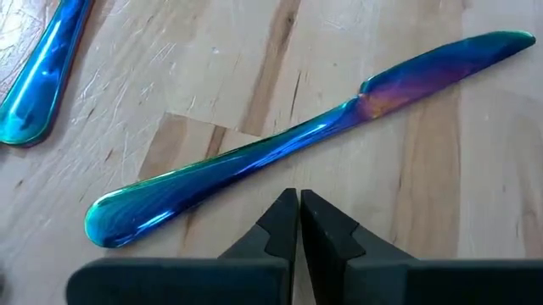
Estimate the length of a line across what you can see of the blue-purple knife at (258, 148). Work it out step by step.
Physical size ≈ 20.6 cm
Edges: (87, 233), (501, 30)
Size in the image = √((501 − 87)² + (233 − 30)²) = 461 px
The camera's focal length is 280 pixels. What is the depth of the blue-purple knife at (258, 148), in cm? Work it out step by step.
Distance from the camera = focal length × physical size / size in the image = 280 × 20.6 / 461 = 12.5 cm
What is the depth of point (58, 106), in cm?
12.0
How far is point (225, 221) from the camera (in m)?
0.11
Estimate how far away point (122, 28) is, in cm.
13.7
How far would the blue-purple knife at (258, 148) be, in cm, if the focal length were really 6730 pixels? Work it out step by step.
Distance from the camera = focal length × physical size / size in the image = 6730 × 20.6 / 461 = 300.7 cm
